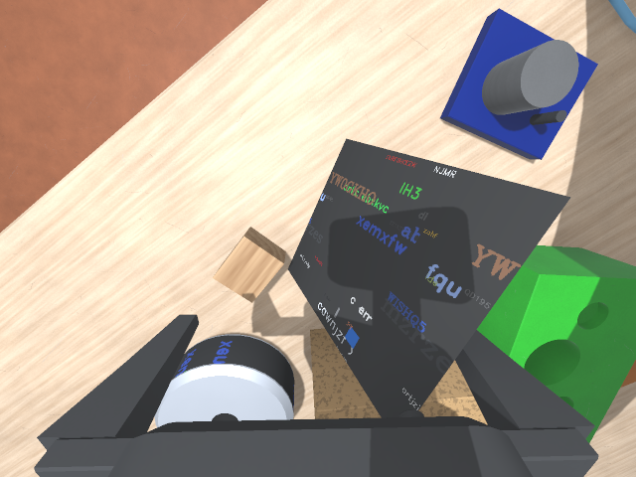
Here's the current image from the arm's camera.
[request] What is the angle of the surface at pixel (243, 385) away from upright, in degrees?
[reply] 90
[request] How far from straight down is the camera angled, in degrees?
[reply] 18
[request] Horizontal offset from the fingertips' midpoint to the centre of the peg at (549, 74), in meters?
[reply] 0.136
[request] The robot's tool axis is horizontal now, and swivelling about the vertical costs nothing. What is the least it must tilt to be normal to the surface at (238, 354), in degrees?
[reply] 0
